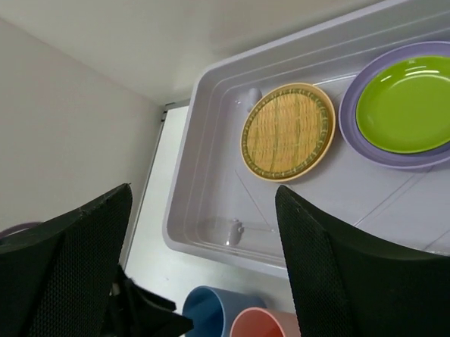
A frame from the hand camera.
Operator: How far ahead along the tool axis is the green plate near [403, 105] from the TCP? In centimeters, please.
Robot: It's 25.9 cm.
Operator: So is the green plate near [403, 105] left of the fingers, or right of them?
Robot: Looks like right.
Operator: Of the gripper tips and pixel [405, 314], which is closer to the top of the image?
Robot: The gripper tips are nearer the top of the image than pixel [405, 314].
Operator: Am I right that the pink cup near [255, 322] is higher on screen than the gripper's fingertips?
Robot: No.
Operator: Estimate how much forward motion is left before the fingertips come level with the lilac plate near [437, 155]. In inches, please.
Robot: 6.7 in.
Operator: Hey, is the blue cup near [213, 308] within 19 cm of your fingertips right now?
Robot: No
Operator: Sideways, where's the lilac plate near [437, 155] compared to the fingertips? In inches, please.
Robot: From here, 11.9 in right.
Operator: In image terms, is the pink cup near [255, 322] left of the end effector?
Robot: No
